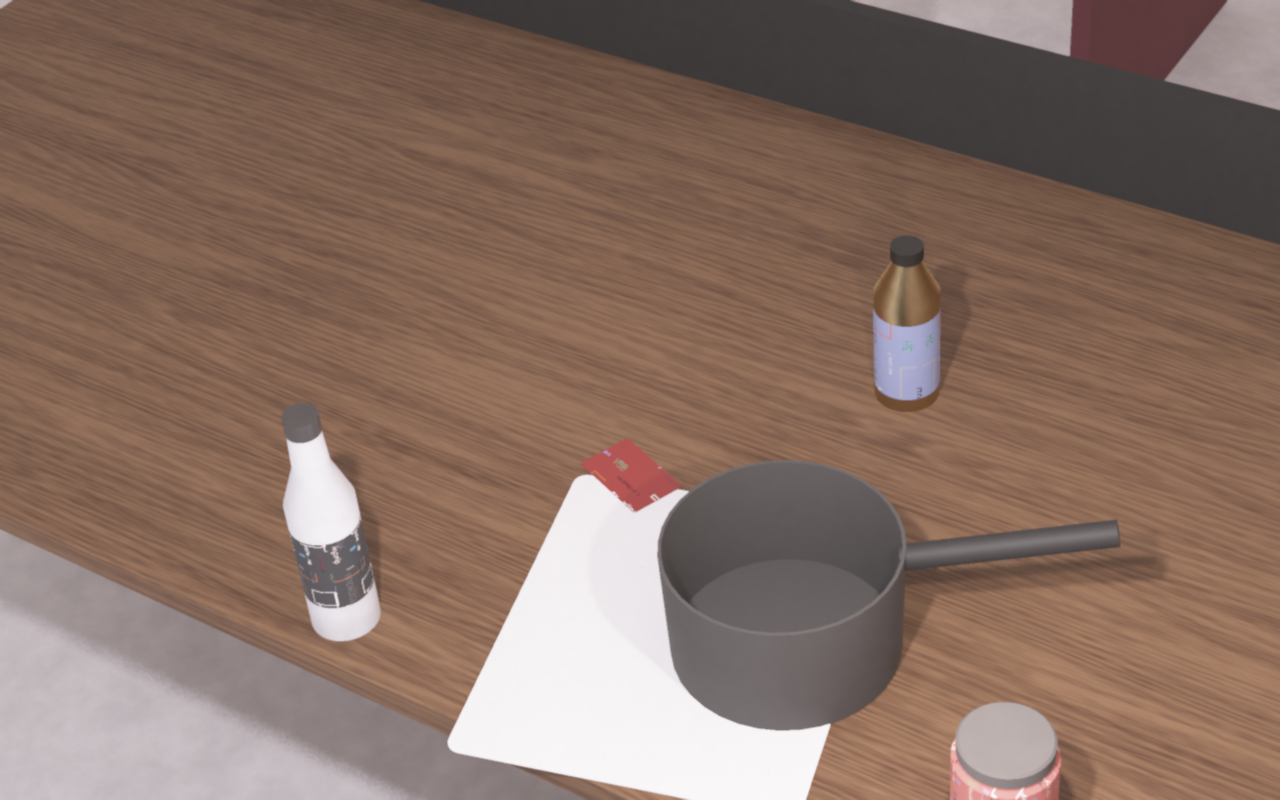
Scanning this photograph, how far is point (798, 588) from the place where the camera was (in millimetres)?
1954

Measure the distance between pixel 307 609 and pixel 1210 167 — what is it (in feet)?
3.23

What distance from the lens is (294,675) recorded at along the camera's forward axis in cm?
291.9

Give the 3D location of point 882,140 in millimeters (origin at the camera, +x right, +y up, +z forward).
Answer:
(260, 278, 2455)

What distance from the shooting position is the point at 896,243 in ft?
6.68

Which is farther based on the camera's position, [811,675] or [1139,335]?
[1139,335]

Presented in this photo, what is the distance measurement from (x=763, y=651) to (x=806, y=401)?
1.370 feet

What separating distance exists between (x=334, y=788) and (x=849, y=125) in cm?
101.6

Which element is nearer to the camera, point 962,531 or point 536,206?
point 962,531

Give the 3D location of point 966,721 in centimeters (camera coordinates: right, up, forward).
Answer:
(24.1, -23.7, 168.7)

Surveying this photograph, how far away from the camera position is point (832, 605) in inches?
76.23

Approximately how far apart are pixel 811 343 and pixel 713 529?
0.33 meters

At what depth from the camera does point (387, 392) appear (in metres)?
2.20

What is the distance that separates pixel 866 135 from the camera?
246.4cm

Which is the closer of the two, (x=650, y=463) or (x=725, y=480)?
(x=725, y=480)

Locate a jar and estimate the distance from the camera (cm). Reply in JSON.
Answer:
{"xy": [1005, 755], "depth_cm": 166.0}

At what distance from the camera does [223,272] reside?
2.37m

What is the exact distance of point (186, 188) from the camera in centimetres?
248.7
